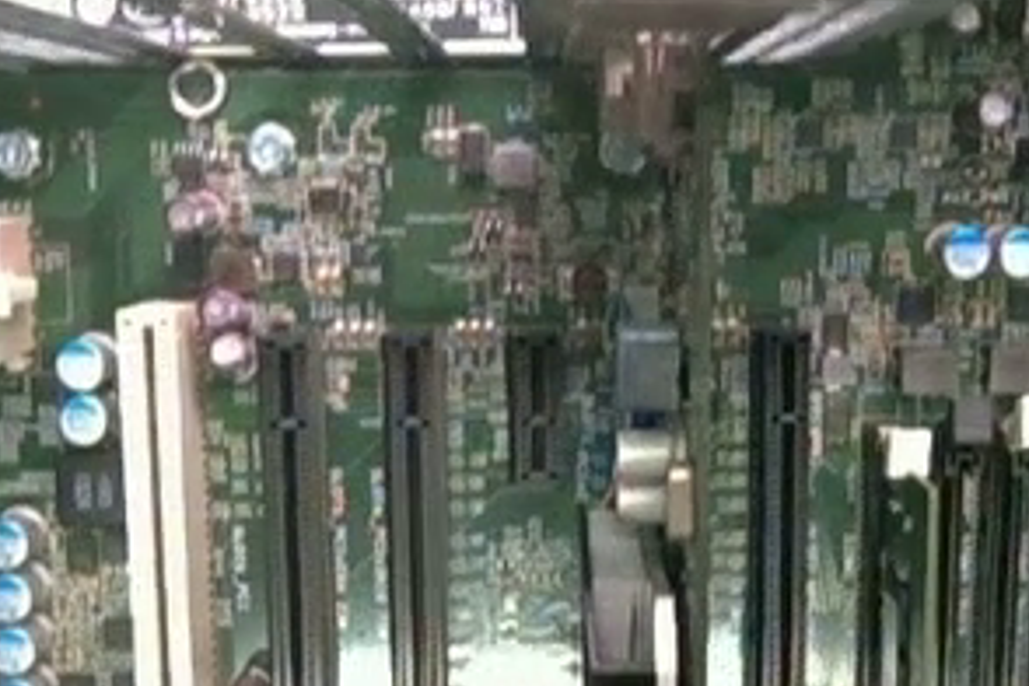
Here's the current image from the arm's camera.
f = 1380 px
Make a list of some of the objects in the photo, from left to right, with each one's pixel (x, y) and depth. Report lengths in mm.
1. blue capacitor: [85, 418], 225 mm
2. black memory slot: [533, 362], 230 mm

